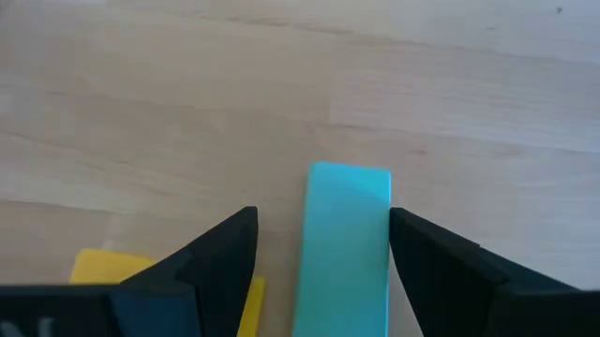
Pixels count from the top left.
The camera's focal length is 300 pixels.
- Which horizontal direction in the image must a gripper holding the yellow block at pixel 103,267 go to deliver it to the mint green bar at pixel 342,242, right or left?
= right
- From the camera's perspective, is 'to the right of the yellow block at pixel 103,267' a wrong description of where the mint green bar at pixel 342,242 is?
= no
